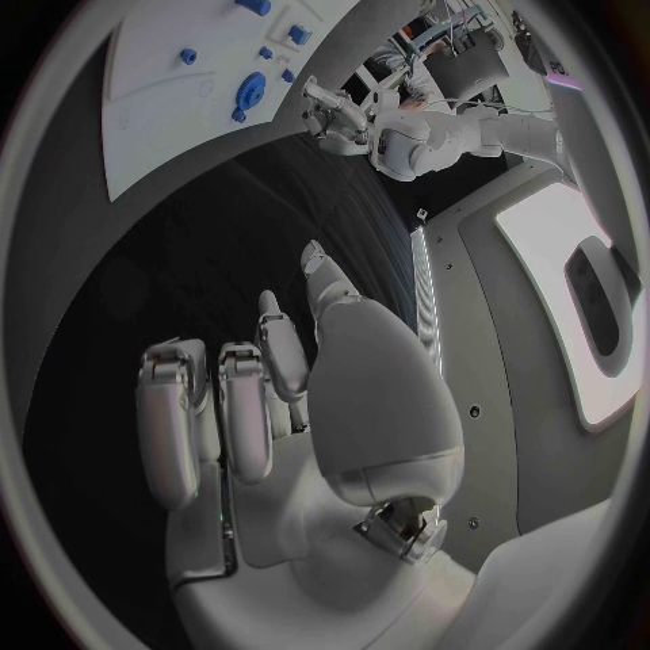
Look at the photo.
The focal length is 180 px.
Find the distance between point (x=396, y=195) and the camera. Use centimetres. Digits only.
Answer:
278.9
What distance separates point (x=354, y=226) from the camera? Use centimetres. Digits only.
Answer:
143.0
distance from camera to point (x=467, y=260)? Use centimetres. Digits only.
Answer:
171.0
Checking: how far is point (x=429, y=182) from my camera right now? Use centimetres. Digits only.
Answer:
245.1
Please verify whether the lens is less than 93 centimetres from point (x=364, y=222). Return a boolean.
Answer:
False
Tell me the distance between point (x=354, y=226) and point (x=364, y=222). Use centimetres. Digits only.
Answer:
25.9
